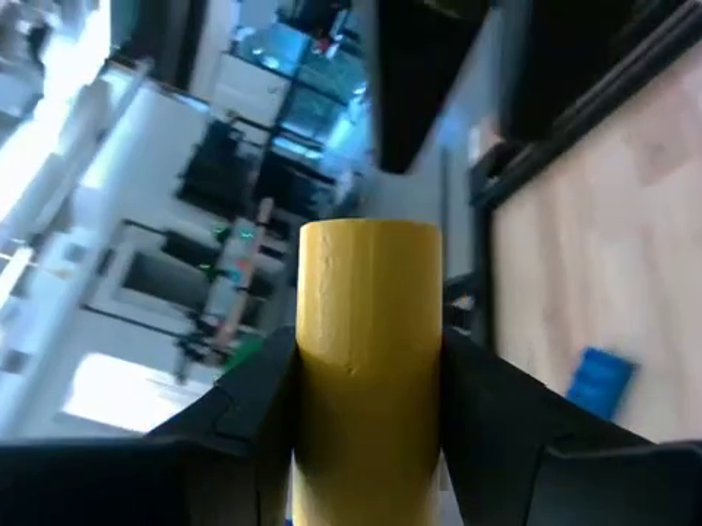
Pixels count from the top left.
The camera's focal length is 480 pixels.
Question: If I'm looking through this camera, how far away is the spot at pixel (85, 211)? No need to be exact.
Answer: 4.4 m

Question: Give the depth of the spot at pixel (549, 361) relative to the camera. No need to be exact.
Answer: 0.4 m

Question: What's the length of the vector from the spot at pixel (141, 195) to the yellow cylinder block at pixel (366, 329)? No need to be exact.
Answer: 5.1 m

